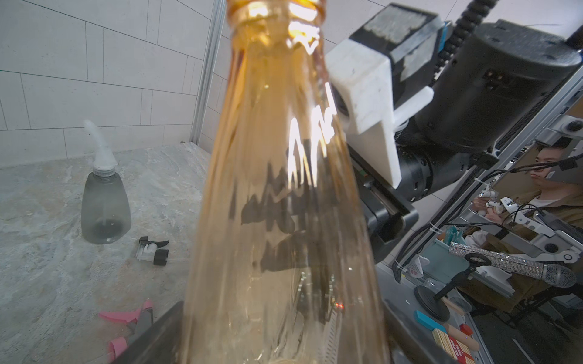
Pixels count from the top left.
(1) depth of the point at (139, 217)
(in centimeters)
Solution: 50.0
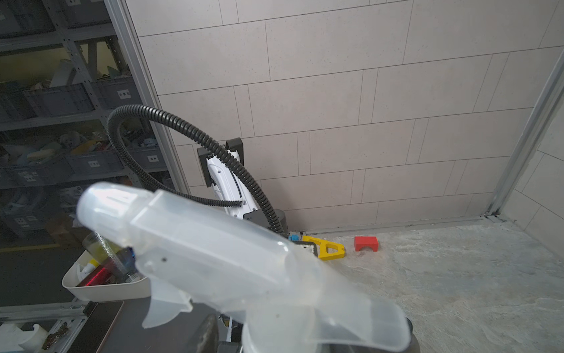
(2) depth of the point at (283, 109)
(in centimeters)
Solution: 62.7
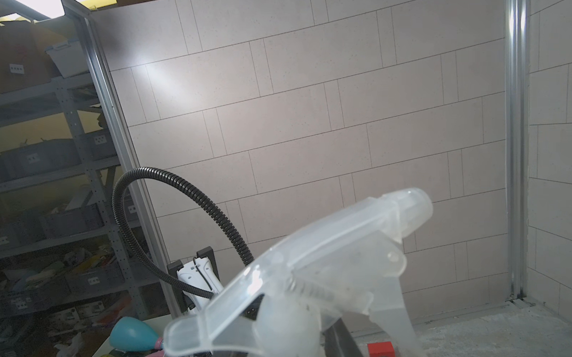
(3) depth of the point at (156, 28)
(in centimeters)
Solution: 61.9
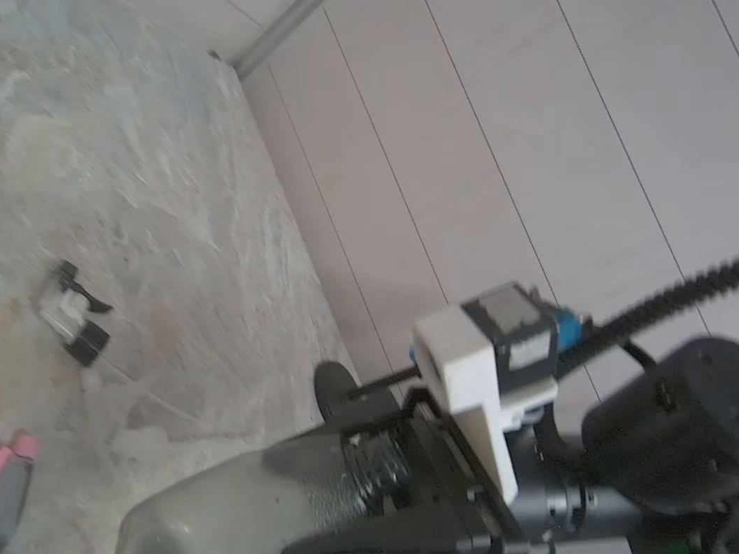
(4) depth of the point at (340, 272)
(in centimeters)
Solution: 82.4
